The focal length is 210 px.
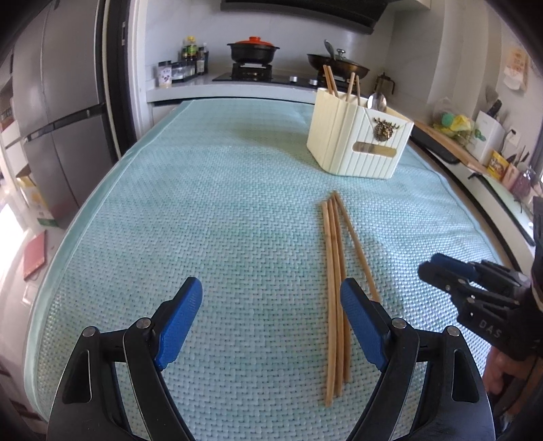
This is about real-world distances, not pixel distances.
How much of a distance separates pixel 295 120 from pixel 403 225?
0.400 metres

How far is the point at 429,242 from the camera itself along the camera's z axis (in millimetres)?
244

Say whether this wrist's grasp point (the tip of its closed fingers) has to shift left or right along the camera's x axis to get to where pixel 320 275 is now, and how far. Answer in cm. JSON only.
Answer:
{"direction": "right", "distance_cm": 4.9}

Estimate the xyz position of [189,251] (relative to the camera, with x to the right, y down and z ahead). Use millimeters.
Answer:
(-81, 27, 199)

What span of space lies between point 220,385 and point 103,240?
0.663 feet

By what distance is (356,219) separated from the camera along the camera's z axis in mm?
257

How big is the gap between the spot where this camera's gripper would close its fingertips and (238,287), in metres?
0.059

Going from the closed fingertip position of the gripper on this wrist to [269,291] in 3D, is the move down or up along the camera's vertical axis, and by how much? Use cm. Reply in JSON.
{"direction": "down", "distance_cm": 2.4}

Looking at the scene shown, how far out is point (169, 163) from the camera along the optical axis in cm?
31.0

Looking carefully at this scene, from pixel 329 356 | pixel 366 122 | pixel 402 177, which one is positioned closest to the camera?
pixel 329 356

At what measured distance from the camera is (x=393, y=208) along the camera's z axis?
0.928 ft

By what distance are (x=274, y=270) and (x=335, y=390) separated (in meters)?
0.122

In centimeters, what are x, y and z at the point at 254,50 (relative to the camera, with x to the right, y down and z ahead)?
(-6.6, -76.6, 68.1)

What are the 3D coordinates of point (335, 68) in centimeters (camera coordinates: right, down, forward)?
(29.5, -70.6, 72.2)

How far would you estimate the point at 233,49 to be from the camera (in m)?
0.697

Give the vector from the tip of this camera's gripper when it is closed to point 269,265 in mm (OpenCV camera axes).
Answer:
(0, 4, 68)

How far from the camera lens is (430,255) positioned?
0.741ft

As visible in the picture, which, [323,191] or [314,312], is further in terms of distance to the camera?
[323,191]

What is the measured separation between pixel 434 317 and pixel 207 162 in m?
0.383

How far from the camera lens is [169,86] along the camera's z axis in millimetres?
611

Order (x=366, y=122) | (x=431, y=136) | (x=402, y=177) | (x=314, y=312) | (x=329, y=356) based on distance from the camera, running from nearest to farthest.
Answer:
(x=329, y=356), (x=314, y=312), (x=366, y=122), (x=402, y=177), (x=431, y=136)

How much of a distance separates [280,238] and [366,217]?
126 millimetres

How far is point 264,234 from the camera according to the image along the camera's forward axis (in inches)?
8.88

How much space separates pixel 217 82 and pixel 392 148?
26.07 inches

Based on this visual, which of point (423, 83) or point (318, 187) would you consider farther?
point (423, 83)

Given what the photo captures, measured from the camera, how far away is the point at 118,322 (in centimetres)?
13.2
